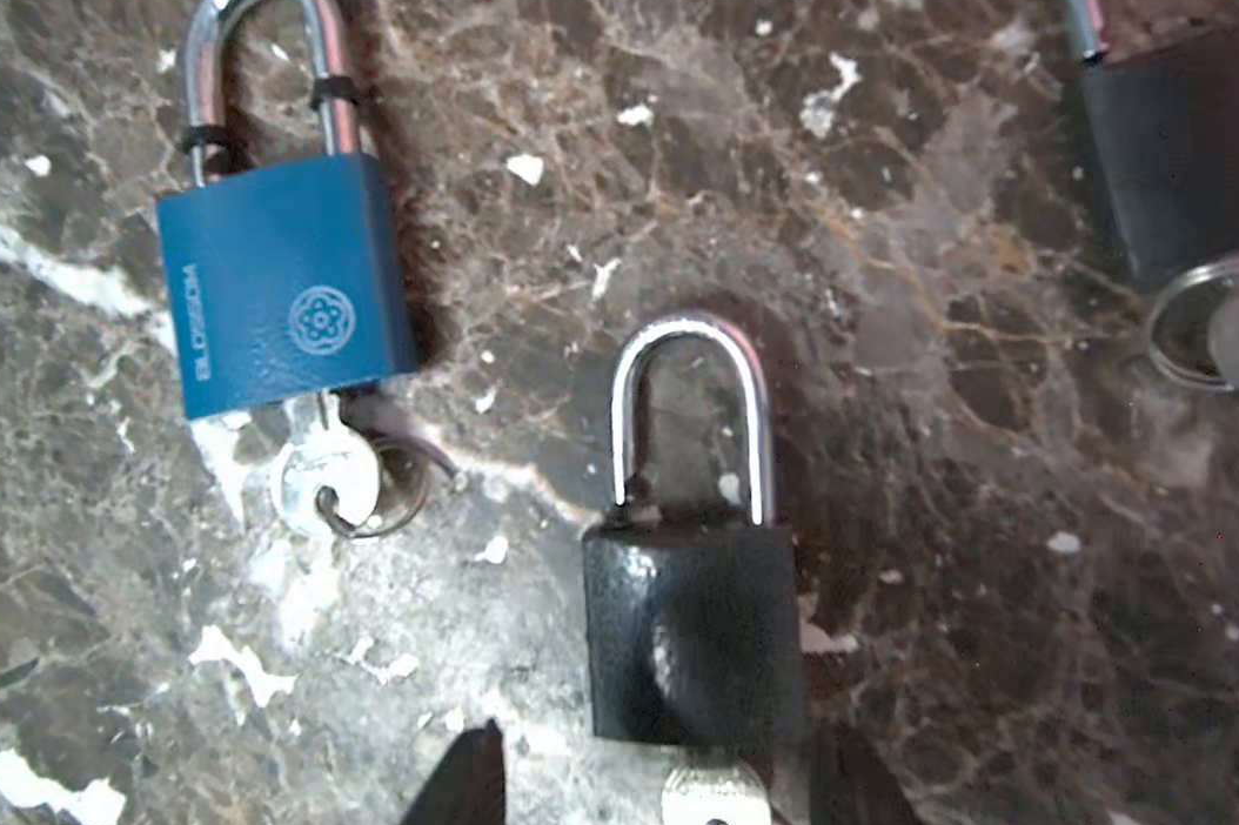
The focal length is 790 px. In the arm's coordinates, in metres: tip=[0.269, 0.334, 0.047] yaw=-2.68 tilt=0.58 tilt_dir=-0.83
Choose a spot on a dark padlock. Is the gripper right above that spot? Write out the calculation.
Dark padlock: pixel (688, 584)
Where the gripper would land: (666, 710)
Offset right in the image ≈ 0.004 m
Offset up in the image ≈ 0.016 m
Image right, in the arm's axes = (cos(yaw), sin(yaw)) = (cos(-2.68), sin(-2.68)) = (-0.895, -0.445)
Image up, in the arm's axes = (-sin(yaw), cos(yaw)) = (0.445, -0.895)
Move = offset right × image right + offset up × image up = 0.004 × (-0.895, -0.445) + 0.016 × (0.445, -0.895) = (0.004, -0.016) m
Target = tip + move = (0.269, 0.334) + (0.004, -0.016) = (0.273, 0.318) m
Length of the move = √(0.004² + (-0.016)²) = 0.016 m
Lined up (within 0.02 m)? 0.016 < 0.02, so yes
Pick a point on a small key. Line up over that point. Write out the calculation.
Small key: pixel (718, 790)
Where the gripper would land: (666, 710)
Offset right in the image ≈ 0.006 m
Offset up in the image ≈ -0.017 m
Image right, in the arm's axes = (cos(yaw), sin(yaw)) = (cos(-2.68), sin(-2.68)) = (-0.895, -0.445)
Image up, in the arm's axes = (-sin(yaw), cos(yaw)) = (0.445, -0.895)
Move = offset right × image right + offset up × image up = 0.006 × (-0.895, -0.445) + (-0.017) × (0.445, -0.895) = (-0.013, 0.013) m
Target = tip + move = (0.269, 0.334) + (-0.013, 0.013) = (0.256, 0.347) m
Length of the move = √((-0.013)² + 0.013²) = 0.018 m
Already lined up (within 0.02 m)? 0.018 < 0.02, so yes
